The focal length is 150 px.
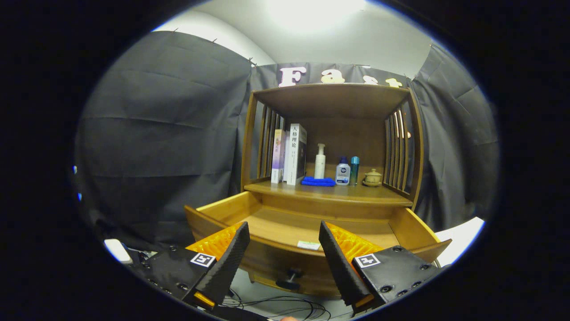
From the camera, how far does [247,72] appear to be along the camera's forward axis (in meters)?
1.21

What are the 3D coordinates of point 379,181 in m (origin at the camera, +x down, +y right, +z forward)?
(0.082, 0.439, 0.614)

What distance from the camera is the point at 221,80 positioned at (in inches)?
36.77

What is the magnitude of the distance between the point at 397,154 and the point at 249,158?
57.4 cm

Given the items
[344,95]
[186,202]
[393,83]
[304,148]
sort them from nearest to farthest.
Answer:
[344,95] < [304,148] < [186,202] < [393,83]

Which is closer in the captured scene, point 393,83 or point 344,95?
point 344,95

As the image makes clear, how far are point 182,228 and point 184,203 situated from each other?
0.682ft

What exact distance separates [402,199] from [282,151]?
0.49 m

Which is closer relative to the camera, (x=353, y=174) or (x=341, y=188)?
(x=341, y=188)

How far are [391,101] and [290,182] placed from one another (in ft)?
1.78

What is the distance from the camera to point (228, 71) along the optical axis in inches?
38.50

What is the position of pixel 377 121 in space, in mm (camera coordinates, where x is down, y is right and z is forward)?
(-271, 465, 630)

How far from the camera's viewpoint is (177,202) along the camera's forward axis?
70.3 cm

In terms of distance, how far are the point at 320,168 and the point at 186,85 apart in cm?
108.7

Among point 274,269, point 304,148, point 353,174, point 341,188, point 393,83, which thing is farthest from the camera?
point 393,83

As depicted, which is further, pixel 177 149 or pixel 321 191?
pixel 177 149

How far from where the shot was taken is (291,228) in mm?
403

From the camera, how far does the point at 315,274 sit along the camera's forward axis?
164 mm

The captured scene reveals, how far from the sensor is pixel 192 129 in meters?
0.80

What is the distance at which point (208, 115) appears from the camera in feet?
2.96

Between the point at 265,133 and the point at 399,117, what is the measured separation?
57.3cm

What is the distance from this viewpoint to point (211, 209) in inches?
12.64

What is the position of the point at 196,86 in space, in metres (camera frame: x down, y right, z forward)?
(-0.671, -0.682, 0.745)
